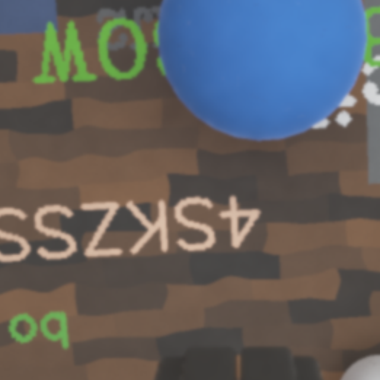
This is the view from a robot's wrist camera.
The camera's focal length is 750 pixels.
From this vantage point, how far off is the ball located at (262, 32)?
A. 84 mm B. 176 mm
B. 176 mm
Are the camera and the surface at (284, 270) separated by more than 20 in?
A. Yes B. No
B. No
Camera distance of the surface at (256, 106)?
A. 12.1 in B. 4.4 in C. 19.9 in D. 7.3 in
D. 7.3 in
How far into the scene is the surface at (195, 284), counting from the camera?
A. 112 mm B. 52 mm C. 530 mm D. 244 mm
D. 244 mm
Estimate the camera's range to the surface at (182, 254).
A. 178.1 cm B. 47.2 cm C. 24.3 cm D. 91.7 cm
C. 24.3 cm
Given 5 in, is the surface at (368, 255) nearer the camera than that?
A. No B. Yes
A. No
